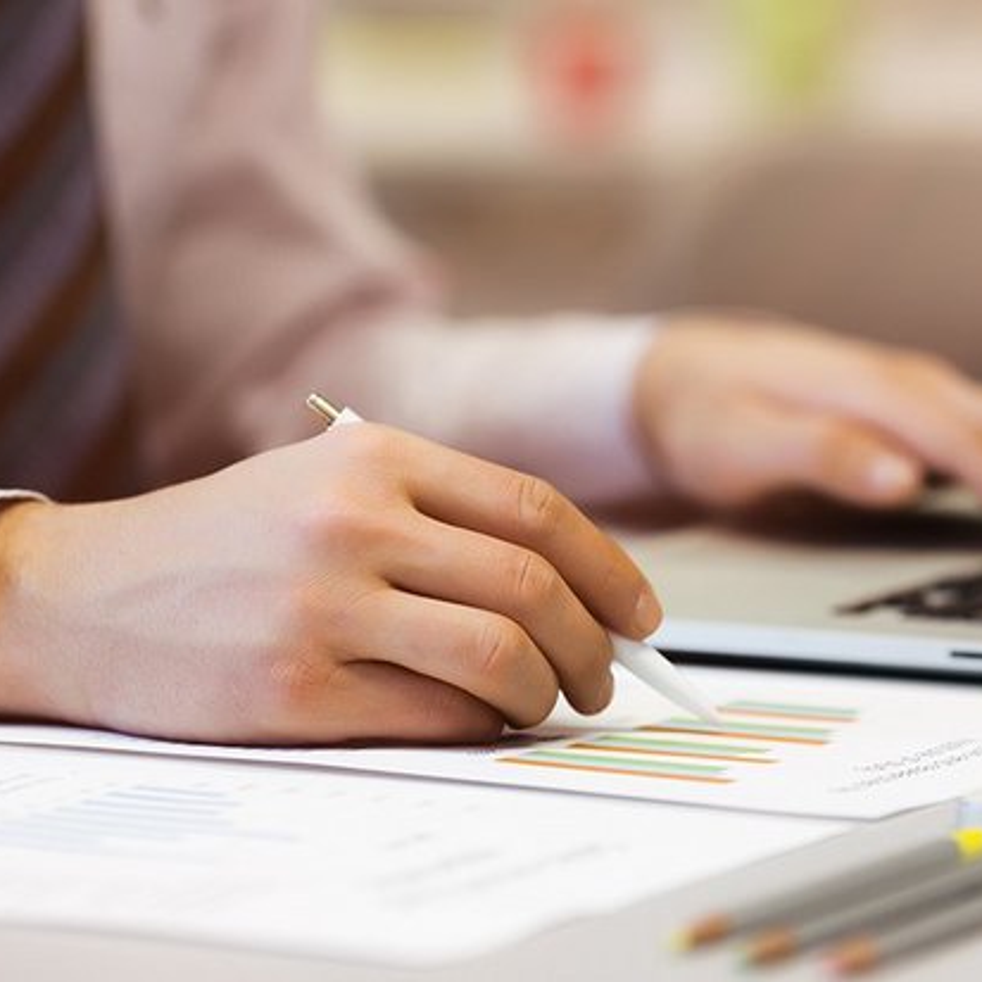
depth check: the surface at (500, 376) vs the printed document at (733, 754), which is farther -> surface at (500, 376)
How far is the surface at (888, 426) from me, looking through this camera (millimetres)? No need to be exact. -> 1055
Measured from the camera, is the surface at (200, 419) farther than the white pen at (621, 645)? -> Yes.
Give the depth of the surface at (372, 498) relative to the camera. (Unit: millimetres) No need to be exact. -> 760
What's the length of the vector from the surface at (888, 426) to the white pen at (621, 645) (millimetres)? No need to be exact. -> 290
